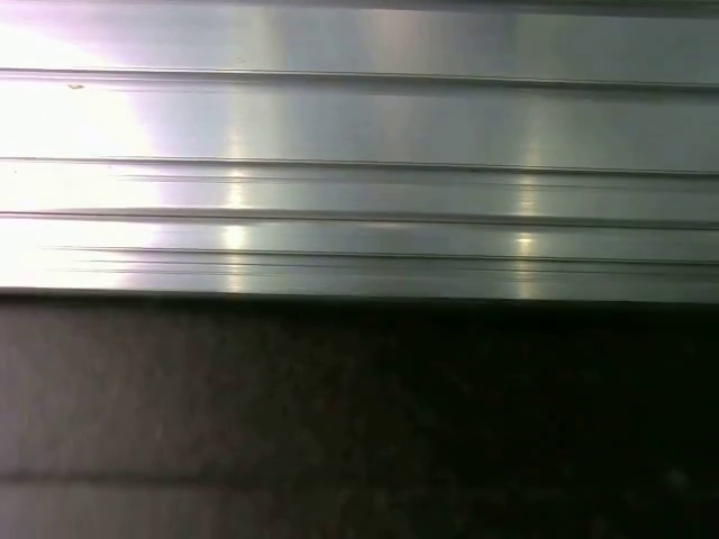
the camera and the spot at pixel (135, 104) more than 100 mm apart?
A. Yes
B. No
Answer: A
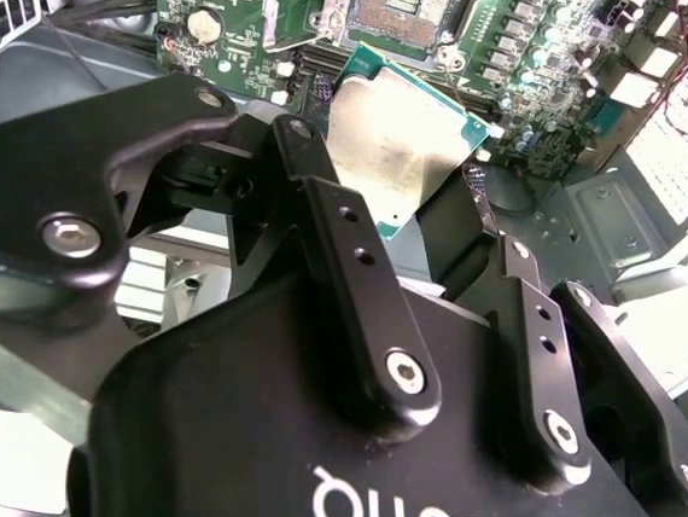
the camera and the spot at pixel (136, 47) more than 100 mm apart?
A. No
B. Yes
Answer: B
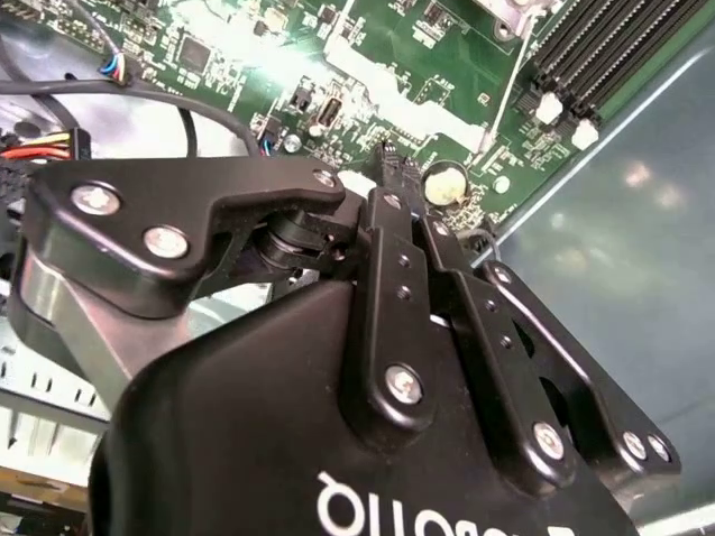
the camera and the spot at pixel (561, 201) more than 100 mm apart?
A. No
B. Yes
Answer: B
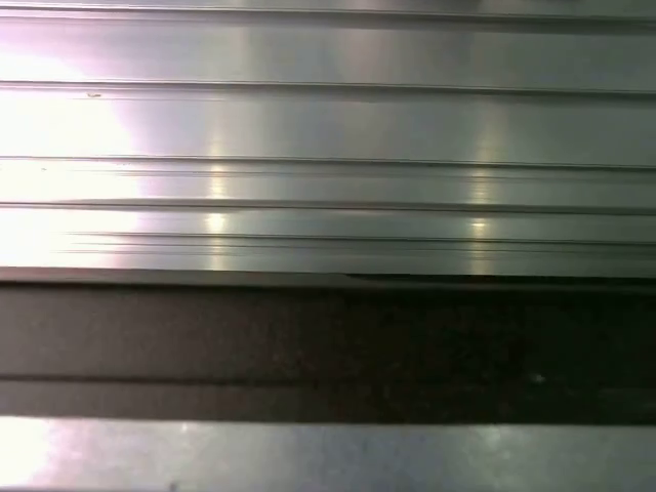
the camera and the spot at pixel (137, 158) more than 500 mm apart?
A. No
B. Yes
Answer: A
